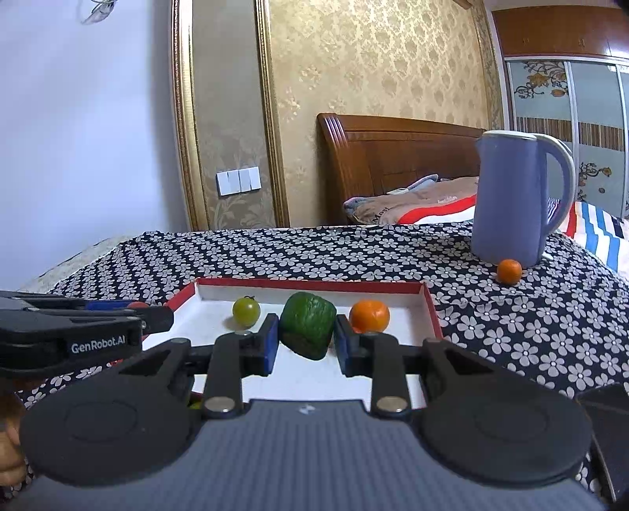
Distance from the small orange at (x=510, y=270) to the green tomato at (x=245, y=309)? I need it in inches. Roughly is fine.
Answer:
15 inches
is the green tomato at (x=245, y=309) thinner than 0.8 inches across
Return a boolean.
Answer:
false
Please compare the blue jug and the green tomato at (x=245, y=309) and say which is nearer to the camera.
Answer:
the green tomato
